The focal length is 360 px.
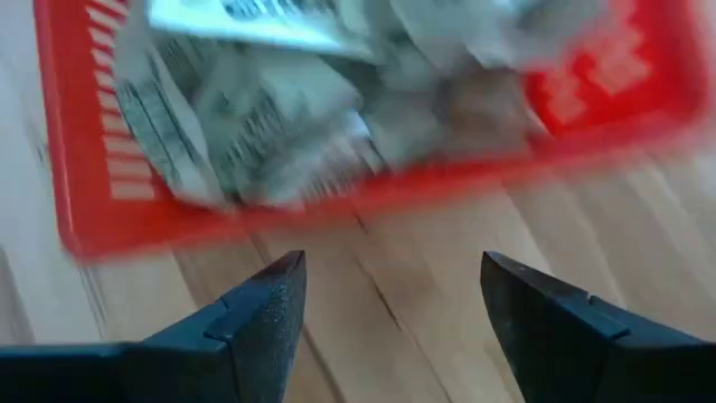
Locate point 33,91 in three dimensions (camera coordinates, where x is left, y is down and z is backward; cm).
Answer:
(16.8, -5.6, -18.2)

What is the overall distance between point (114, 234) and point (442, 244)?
106 millimetres

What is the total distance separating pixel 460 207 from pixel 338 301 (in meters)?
0.058

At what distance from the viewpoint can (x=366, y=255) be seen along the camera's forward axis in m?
0.138

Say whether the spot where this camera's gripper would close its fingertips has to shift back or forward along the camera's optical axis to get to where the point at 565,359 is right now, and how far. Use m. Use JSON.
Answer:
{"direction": "back", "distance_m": 0.040}

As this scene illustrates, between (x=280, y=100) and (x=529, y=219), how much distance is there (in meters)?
0.090

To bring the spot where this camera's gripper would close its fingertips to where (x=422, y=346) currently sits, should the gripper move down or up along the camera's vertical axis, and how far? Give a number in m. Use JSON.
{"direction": "down", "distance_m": 0.034}

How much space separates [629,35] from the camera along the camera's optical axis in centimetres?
11.6

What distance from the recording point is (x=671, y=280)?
0.114 metres

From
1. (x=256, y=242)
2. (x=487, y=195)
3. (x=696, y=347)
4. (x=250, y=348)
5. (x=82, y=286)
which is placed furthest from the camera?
(x=82, y=286)

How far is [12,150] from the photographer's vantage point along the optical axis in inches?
7.26

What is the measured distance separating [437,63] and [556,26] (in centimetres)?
3.1

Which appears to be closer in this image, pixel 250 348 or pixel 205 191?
pixel 250 348

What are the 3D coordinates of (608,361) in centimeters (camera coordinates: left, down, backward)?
(-4.0, 2.6, -5.9)

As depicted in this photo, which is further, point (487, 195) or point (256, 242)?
point (256, 242)

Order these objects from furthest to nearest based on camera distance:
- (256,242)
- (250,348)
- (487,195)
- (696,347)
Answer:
1. (256,242)
2. (487,195)
3. (250,348)
4. (696,347)

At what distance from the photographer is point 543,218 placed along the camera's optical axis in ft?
0.406

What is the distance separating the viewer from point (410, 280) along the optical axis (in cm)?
13.4

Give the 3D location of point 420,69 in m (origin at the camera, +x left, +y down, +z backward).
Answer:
(-0.015, -0.036, -0.100)

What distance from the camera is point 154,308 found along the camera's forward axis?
16.0cm

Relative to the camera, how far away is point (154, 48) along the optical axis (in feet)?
0.343

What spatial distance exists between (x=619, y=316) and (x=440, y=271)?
0.067 metres

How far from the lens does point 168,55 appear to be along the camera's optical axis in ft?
0.344

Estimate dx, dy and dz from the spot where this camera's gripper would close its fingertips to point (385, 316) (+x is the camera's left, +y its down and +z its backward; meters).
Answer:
(0.003, 0.024, -0.026)

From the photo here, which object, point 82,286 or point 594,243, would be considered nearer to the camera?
point 594,243

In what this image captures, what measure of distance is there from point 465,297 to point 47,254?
0.198 meters

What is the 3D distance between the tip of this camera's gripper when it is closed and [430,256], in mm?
27
